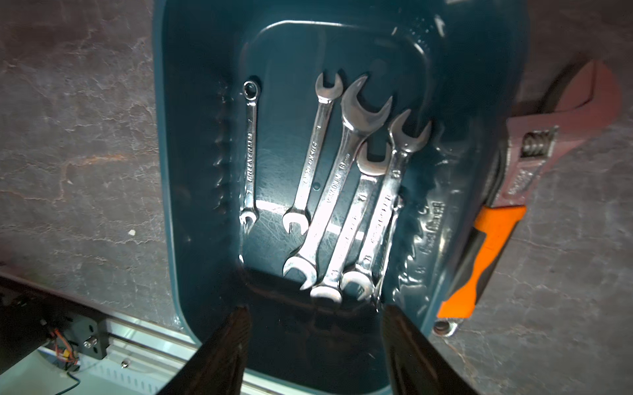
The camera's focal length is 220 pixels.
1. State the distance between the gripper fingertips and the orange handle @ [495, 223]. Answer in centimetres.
14.4 centimetres
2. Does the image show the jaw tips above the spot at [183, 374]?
Yes
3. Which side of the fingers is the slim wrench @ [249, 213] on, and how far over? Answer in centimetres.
Left: 5.8 centimetres
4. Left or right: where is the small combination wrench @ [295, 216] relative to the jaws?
Left
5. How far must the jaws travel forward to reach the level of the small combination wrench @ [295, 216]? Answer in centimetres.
10.1 centimetres
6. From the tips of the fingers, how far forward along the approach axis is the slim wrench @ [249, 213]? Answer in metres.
0.108 metres
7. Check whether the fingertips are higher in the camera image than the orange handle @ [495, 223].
No
